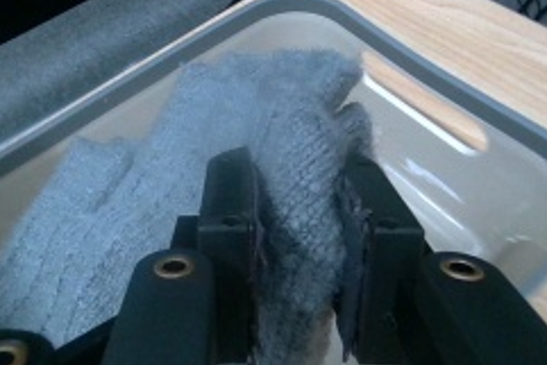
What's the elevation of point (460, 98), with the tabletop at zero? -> Approximately 0.083 m
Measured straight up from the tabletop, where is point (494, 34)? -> Approximately 0.000 m
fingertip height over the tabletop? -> Approximately 0.162 m
